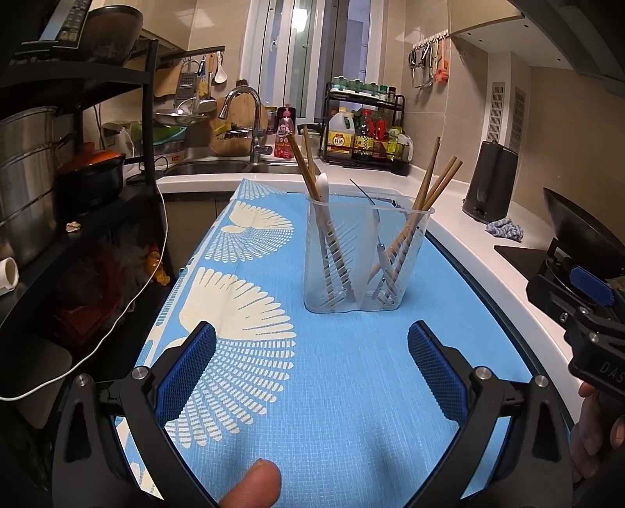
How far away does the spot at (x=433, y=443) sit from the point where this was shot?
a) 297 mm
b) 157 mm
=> b
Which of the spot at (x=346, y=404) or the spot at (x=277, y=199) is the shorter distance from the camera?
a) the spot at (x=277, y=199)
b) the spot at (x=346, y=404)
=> b
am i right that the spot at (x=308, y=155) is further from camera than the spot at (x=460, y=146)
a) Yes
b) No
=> b
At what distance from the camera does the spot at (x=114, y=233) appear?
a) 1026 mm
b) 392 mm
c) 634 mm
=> c
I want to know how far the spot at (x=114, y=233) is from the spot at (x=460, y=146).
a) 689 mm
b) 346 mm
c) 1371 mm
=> c
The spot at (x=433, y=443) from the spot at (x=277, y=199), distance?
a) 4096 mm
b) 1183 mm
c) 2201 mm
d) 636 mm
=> d
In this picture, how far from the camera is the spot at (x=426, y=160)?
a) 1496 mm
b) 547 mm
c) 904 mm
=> c
